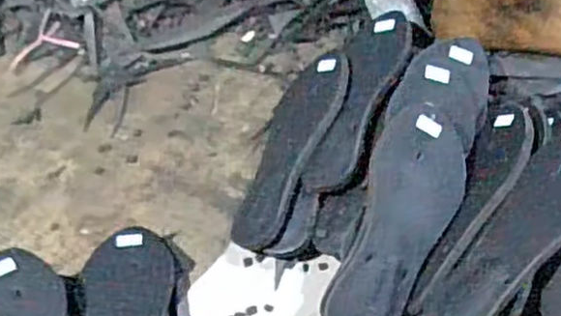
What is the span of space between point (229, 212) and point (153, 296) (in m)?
0.124

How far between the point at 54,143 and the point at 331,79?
343 millimetres

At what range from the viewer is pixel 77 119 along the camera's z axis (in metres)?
0.881

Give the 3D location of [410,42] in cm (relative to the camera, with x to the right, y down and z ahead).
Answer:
(14.4, -12.8, 74.7)

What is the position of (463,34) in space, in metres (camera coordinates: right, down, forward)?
(0.207, -0.140, 0.757)

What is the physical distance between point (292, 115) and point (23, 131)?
0.336m

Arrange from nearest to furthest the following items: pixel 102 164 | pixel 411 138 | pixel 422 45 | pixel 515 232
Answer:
pixel 515 232 → pixel 411 138 → pixel 422 45 → pixel 102 164

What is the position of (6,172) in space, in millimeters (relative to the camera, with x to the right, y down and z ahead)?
(-314, 20, 876)

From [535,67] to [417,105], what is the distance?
0.595 feet

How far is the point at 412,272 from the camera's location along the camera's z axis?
0.623 m

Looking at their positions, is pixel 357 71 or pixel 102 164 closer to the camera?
pixel 357 71

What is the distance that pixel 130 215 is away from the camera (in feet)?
2.648

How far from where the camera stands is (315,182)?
2.377 ft

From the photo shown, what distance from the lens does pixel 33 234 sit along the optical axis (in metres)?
0.811

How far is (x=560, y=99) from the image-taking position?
728 mm

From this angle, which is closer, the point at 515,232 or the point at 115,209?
the point at 515,232

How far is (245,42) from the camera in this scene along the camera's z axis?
0.878 meters

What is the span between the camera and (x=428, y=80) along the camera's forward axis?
69.8cm

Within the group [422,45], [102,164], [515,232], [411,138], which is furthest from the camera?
[102,164]

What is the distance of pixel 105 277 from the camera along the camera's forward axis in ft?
2.399

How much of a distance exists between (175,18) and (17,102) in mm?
216

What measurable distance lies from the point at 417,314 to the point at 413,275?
3.6 centimetres

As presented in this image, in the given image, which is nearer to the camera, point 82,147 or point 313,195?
point 313,195
